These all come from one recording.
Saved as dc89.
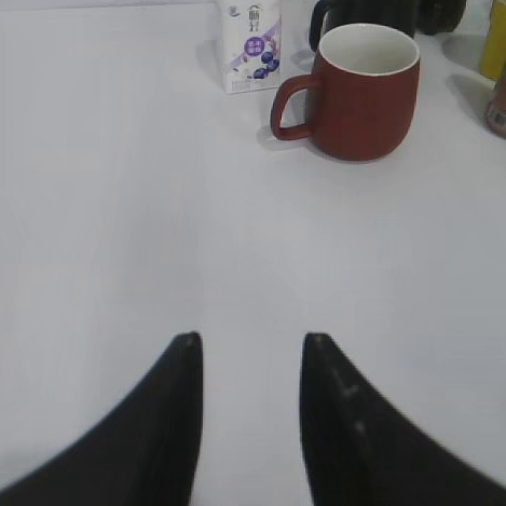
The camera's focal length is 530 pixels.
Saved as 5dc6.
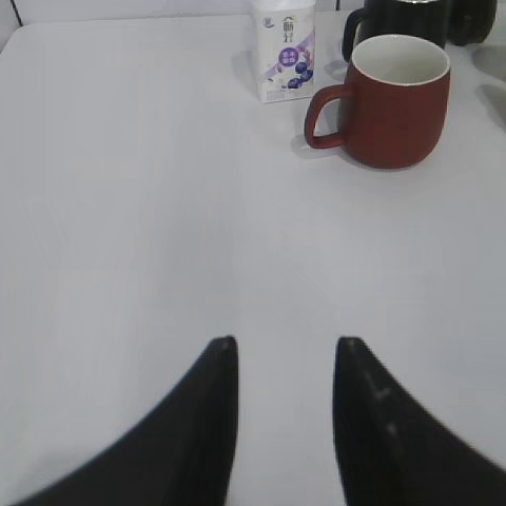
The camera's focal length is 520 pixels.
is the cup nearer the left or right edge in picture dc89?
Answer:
right
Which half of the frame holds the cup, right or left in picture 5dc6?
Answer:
right
